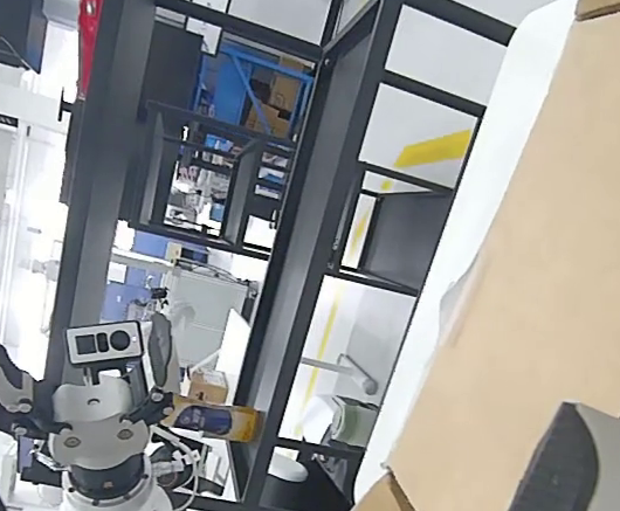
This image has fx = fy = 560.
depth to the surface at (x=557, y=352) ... 8 inches
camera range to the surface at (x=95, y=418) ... 15 inches
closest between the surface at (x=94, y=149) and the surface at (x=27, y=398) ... the surface at (x=27, y=398)
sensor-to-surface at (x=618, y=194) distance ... 8 inches
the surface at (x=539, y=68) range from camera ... 24 inches
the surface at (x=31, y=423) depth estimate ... 15 inches
